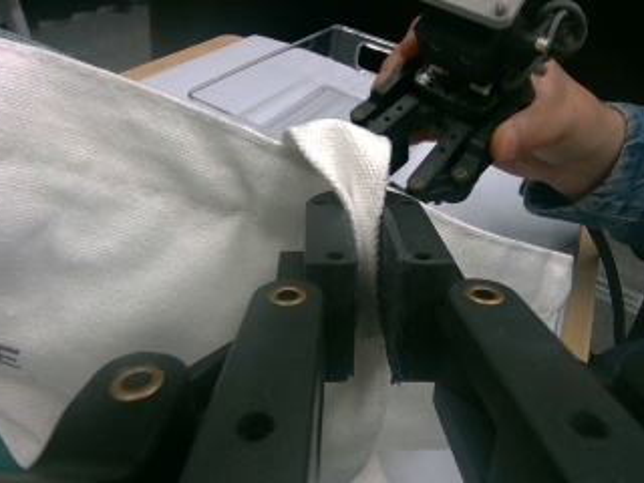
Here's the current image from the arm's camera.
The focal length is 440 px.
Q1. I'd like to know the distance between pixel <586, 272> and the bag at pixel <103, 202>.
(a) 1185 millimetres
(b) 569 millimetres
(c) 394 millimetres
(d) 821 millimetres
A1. c

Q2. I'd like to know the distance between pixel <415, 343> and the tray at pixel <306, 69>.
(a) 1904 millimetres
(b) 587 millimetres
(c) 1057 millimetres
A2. b

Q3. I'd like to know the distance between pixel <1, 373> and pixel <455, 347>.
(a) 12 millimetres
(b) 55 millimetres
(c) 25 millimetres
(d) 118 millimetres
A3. d

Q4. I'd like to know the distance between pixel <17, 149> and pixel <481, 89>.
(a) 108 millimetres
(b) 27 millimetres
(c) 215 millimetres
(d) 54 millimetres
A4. c

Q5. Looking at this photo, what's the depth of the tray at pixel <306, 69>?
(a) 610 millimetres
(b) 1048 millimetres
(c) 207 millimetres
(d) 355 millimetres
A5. a

